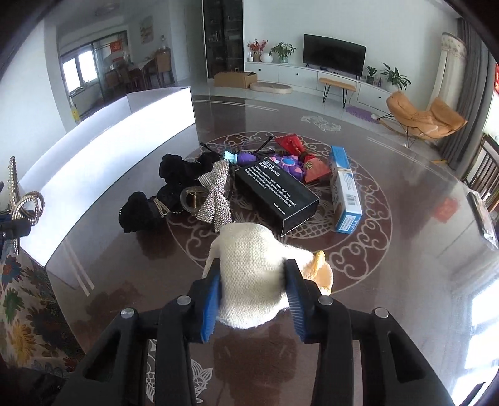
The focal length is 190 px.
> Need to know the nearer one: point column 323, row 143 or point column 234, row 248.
point column 234, row 248
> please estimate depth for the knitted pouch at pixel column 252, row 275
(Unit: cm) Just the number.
10.6
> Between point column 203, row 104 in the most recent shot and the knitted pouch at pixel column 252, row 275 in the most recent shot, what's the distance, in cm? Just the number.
58.2
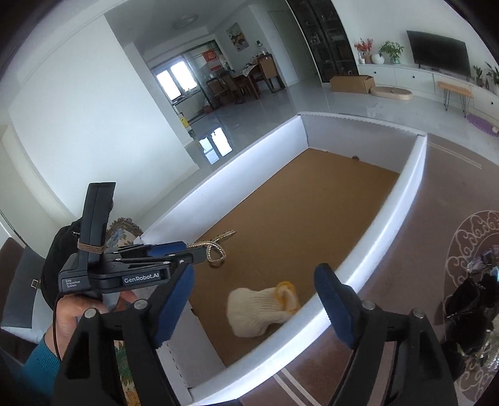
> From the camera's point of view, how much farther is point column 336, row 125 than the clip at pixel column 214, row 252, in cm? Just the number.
4.8
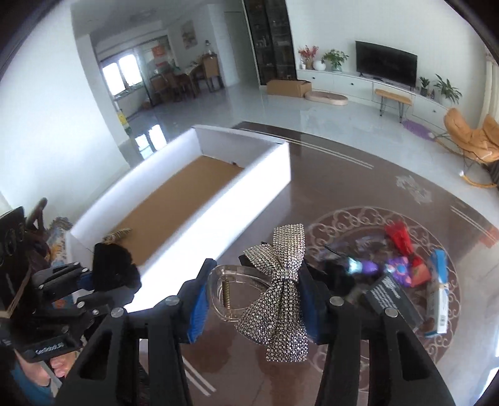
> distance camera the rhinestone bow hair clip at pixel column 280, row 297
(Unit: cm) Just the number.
9.5
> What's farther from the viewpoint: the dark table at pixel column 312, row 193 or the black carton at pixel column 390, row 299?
dark table
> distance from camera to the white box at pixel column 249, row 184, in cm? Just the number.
31.1
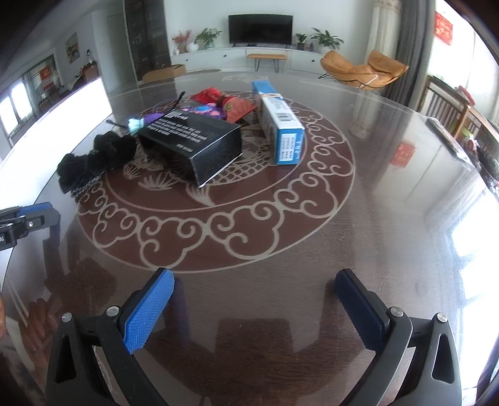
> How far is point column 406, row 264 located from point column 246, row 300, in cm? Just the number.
12.7
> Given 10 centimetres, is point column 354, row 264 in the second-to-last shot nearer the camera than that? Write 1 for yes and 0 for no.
0
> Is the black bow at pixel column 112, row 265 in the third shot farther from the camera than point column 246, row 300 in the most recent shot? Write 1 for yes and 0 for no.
1
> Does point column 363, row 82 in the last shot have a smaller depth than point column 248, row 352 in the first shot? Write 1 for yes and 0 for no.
0
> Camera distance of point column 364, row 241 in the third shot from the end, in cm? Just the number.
13.5
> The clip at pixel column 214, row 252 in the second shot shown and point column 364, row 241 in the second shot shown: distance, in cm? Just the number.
23.6
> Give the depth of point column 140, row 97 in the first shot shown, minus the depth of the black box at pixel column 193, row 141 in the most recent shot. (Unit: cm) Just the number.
27.8
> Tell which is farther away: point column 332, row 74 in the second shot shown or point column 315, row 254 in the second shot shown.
point column 332, row 74 in the second shot shown
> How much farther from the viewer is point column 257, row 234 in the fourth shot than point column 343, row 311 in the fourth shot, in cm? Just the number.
3.4
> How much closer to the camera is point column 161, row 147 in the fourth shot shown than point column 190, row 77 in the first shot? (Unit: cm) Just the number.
335.4
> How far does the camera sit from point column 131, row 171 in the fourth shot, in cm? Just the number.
17.8
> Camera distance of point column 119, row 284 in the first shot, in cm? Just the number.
16.8
